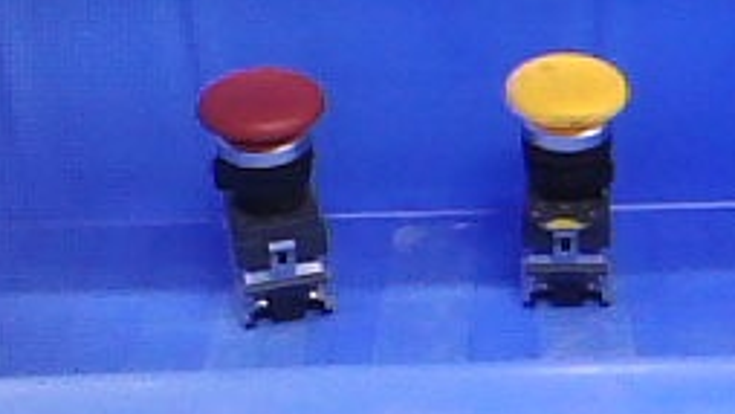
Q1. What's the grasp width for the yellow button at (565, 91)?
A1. about 1.3 inches

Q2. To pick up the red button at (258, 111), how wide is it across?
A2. about 1.3 inches

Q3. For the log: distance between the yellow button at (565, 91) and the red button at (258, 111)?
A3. about 3.4 inches

